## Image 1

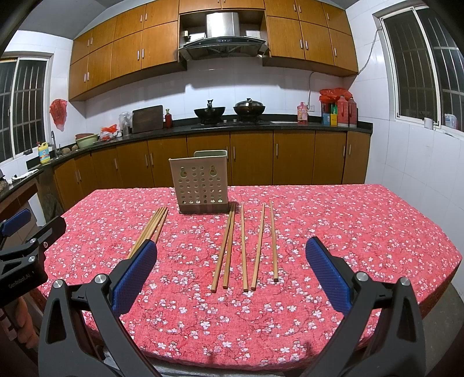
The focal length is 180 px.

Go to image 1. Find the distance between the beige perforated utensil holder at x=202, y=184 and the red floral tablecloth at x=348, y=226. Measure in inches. The straight-line distance between the beige perforated utensil holder at x=202, y=184 and the red floral tablecloth at x=348, y=226 is 14.2 inches.
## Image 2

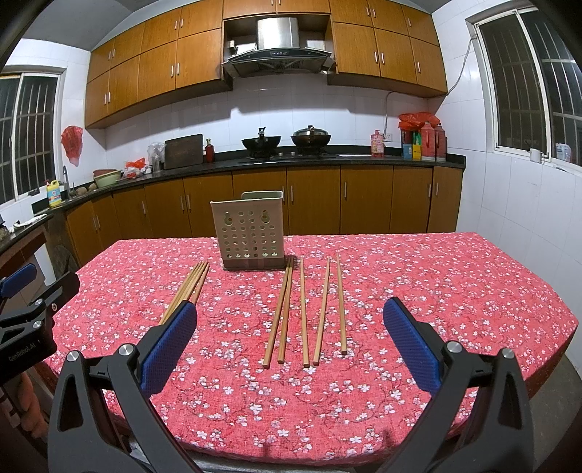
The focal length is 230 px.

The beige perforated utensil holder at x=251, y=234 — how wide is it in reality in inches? The span of the beige perforated utensil holder at x=251, y=234 from edge to edge is 5.1 inches.
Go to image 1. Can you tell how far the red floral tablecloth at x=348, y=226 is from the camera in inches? The camera sees the red floral tablecloth at x=348, y=226 at a depth of 13.6 inches.
